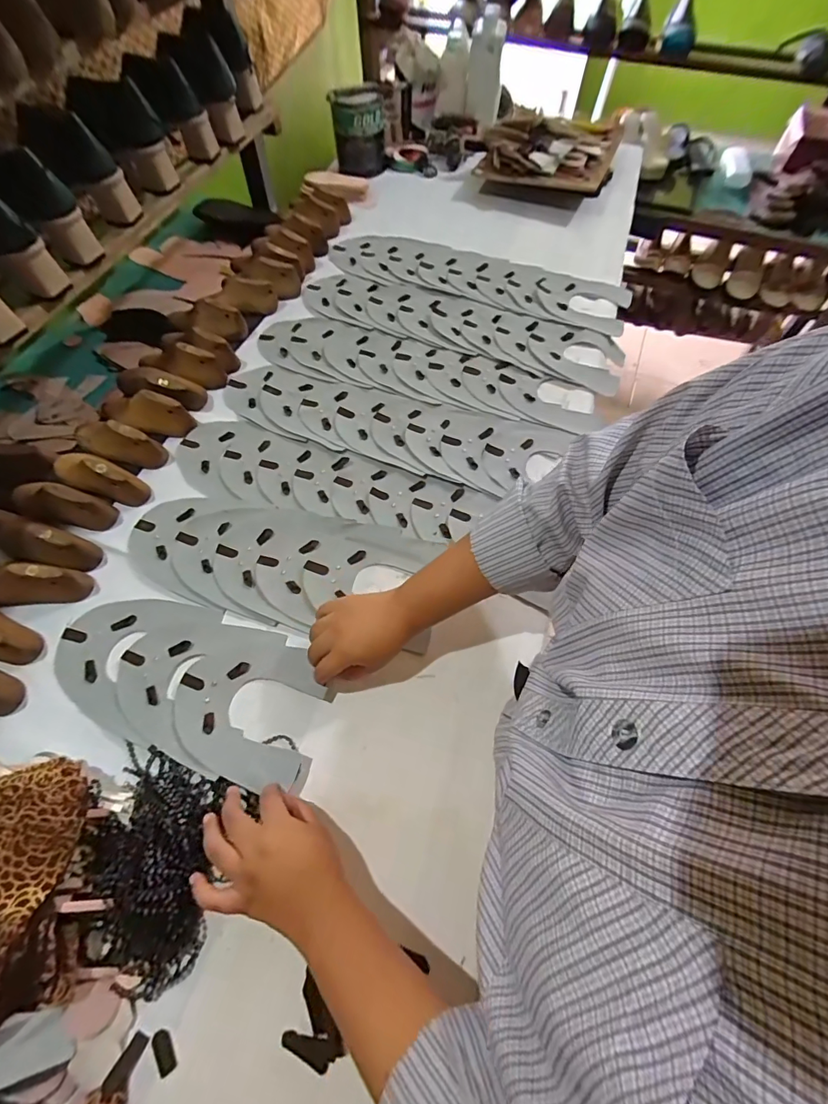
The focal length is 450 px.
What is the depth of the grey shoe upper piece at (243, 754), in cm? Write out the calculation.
Endpoints: (253, 631), (253, 792)
True size: about 17.0 cm
Apparent size = 792 - 631 = 161 px
Depth = focal length * true size / apparent size = 450 * 17.0 / 161 = 47.5 cm
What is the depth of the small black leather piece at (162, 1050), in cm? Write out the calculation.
Endpoints: (158, 1030), (170, 1074)
True size: about 3.6 cm
Apparent size = sqrt((170 - 158)^2 + (1074 - 1030)^2) = 46 px
Depth = focal length * true size / apparent size = 450 * 3.6 / 46 = 35.2 cm
